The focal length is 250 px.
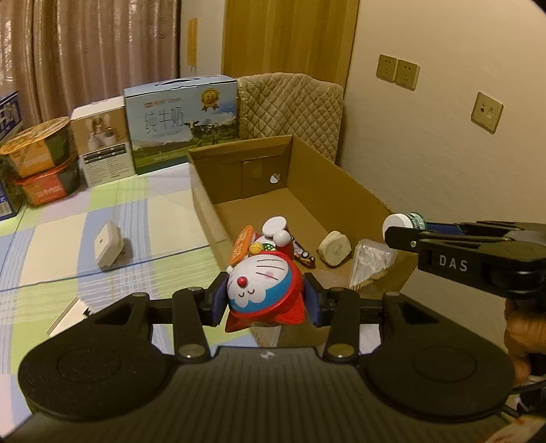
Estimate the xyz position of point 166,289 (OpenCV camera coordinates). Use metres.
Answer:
(-0.150, 0.108, 0.347)

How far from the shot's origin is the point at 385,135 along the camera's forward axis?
79.8 cm

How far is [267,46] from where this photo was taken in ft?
2.162

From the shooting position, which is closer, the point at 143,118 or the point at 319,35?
the point at 143,118

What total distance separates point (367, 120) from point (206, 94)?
604mm

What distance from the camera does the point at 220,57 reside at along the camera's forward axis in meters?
0.645

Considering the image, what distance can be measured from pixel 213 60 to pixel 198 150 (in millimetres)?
497

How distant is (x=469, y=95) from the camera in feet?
1.543

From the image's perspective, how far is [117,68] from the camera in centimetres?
106.3

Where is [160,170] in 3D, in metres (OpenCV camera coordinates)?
(-0.265, -0.114, 0.587)

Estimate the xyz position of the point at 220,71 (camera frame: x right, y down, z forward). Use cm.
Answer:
(-14.2, -43.9, 67.4)

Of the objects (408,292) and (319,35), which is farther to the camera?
(408,292)

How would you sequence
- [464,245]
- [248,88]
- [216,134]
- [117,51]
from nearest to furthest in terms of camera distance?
[464,245]
[216,134]
[248,88]
[117,51]

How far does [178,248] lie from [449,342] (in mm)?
413

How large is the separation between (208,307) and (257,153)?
0.399 metres

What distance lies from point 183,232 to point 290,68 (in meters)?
0.641

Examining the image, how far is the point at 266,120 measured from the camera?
75.7cm

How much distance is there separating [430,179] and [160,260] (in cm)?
77.3

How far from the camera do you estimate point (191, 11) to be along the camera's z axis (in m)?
0.814

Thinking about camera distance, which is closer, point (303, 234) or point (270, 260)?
point (270, 260)

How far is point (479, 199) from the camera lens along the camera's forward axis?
0.533 m

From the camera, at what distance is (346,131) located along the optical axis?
960 millimetres

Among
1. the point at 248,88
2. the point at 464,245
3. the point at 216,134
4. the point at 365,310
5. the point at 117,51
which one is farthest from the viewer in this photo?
the point at 117,51
